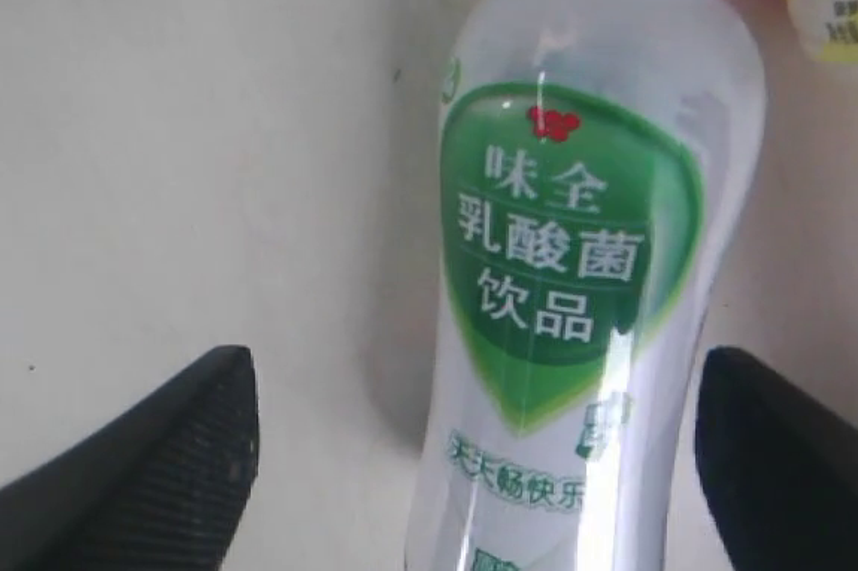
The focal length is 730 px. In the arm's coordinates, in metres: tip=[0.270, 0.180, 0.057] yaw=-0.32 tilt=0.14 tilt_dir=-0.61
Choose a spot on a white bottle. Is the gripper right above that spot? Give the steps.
White bottle: pixel (575, 255)
Spot straight below the gripper: (452, 302)
Gap right in the picture ~ 0.020 m
Gap up in the picture ~ 0.017 m
Picture right, in the arm's axes = (cos(yaw), sin(yaw)) = (cos(-0.32), sin(-0.32)) = (0.949, -0.315)
Picture up, in the arm's axes = (-sin(yaw), cos(yaw)) = (0.315, 0.949)
Move = gap right * picture right + gap up * picture up = 0.020 * (0.949, -0.315) + 0.017 * (0.315, 0.949) = (0.024, 0.010) m
Goal = tip + move = (0.270, 0.180) + (0.024, 0.010) = (0.294, 0.190) m
Distance to move = sqrt(0.024**2 + 0.010**2) = 0.026 m
Lined up (within 0.02 m)? 0.026 >= 0.02, so no
